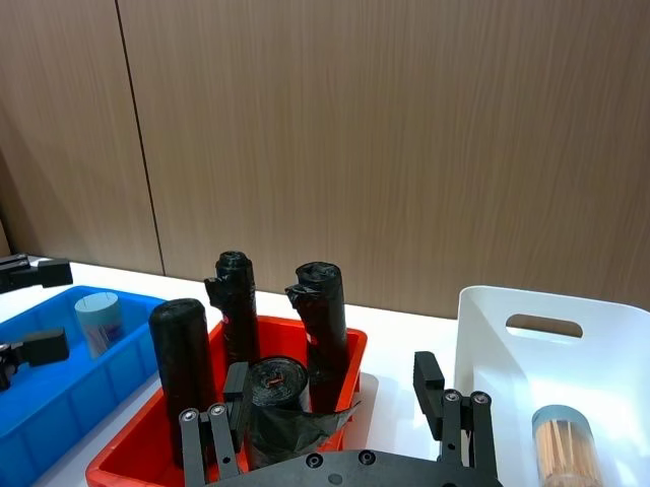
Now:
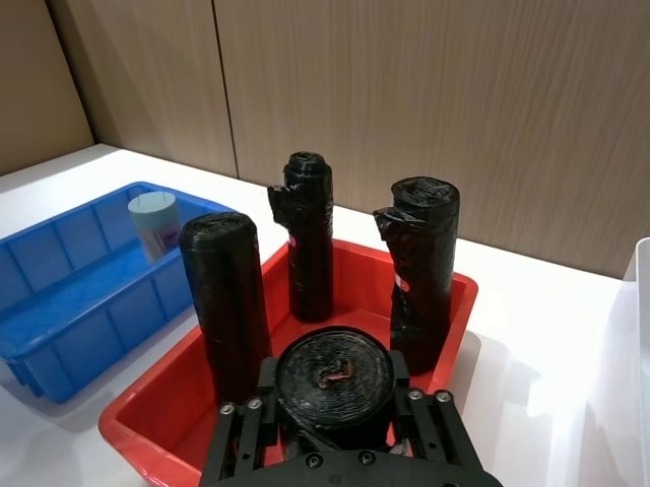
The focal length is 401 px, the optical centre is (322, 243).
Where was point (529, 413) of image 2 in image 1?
[415, 423]
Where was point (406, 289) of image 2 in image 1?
[315, 343]
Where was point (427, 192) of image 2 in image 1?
[319, 272]
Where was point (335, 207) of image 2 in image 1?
[256, 291]
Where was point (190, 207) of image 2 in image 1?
[131, 303]
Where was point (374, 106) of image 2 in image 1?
[278, 209]
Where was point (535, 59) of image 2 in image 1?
[385, 174]
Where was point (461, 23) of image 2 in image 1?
[334, 152]
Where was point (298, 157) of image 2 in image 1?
[226, 255]
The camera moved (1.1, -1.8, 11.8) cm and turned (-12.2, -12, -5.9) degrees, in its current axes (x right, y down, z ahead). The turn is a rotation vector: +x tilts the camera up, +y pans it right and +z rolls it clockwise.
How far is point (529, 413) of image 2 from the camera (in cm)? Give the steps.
In image 1: (415, 423)
Lens distortion: small
Without the rotation = (415, 423) rotated by (12.2, 12, 5.9) degrees = (484, 349)
Parallax in y = 349 − 413 = -64 px
Pixels from centre = 349 − 243 = 106 px
Depth = (focal length × move down − pixels from centre × move ahead) ÷ parallax = (401 × (-1.8) − 106 × 11.8) ÷ (-64) = (-721.8 − 1250.8) ÷ (-64) = -1972.6 ÷ (-64) = 30.8 cm
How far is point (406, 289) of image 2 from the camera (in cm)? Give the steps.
In image 1: (315, 343)
Lens distortion: small
Without the rotation = (315, 343) rotated by (12.2, 12, 5.9) degrees = (393, 259)
Parallax in y = 259 − 289 = -30 px
Pixels from centre = 259 − 243 = 16 px
Depth = (focal length × move down − pixels from centre × move ahead) ÷ parallax = (401 × (-1.8) − 16 × 11.8) ÷ (-30) = (-721.8 − 188.8) ÷ (-30) = -910.6 ÷ (-30) = 30.4 cm
